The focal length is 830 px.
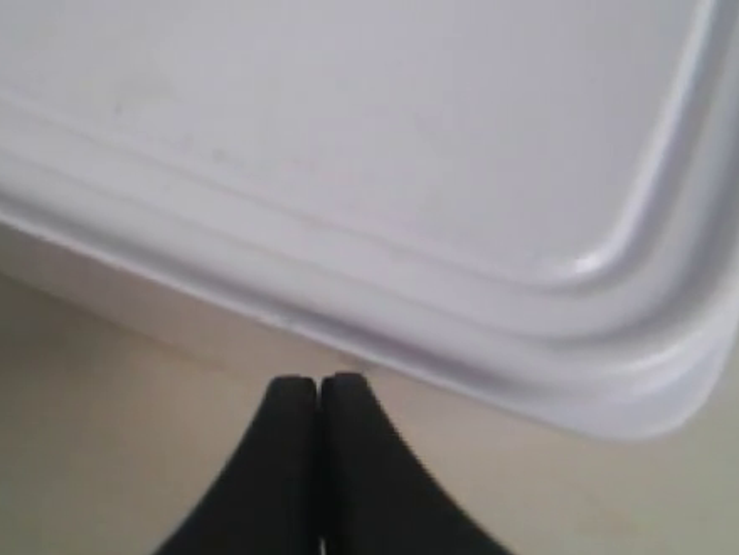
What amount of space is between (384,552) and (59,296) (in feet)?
0.400

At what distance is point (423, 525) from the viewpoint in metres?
0.081

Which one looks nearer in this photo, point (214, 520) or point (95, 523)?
point (214, 520)

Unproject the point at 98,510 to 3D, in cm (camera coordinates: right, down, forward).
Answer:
(-5.2, 4.5, 16.2)

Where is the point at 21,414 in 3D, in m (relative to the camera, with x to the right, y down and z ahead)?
(-0.071, 0.028, 0.168)

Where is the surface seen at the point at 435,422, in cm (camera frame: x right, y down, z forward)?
(1.3, 2.9, 17.0)

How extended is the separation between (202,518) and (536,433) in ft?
0.331

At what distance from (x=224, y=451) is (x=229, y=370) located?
0.052 ft

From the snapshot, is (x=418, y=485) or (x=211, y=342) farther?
(x=211, y=342)

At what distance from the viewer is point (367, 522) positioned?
8.2 cm

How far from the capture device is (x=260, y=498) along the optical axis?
85mm

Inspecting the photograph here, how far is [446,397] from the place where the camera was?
0.171 meters

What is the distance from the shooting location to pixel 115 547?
0.160 meters

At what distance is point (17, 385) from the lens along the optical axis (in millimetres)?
169

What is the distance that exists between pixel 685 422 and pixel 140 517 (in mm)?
107

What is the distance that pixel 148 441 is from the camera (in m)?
0.167

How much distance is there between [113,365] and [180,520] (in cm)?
3.4

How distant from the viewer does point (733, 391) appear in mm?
174

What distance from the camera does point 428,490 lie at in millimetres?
88

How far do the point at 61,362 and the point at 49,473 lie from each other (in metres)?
0.022

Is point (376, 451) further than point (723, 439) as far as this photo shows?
No
